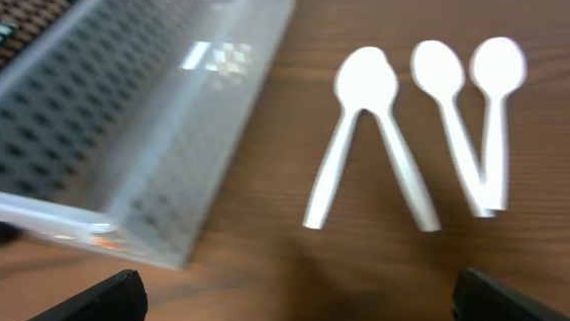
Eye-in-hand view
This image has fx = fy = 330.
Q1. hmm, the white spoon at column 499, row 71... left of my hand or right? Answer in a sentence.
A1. Horizontally, the white spoon at column 499, row 71 is offset from the gripper to the right.

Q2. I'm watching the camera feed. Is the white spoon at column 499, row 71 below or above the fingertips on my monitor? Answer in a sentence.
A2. The white spoon at column 499, row 71 appears above the fingertips in the image.

